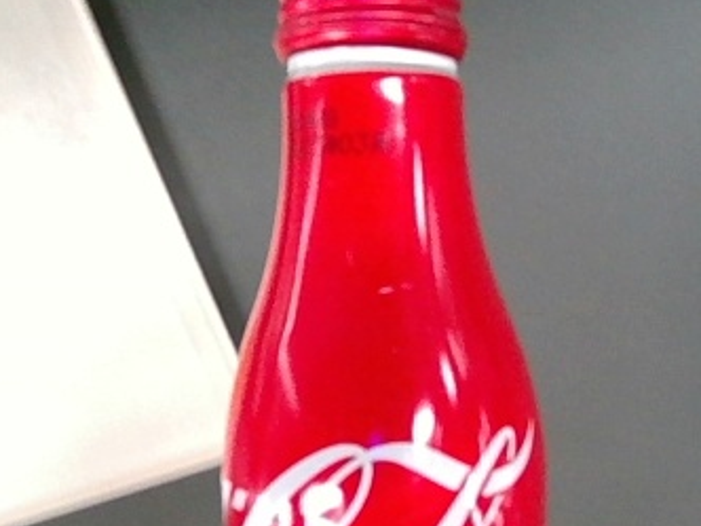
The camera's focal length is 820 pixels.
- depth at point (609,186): 398 mm
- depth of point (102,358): 427 mm
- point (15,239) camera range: 417 mm
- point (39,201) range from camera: 412 mm
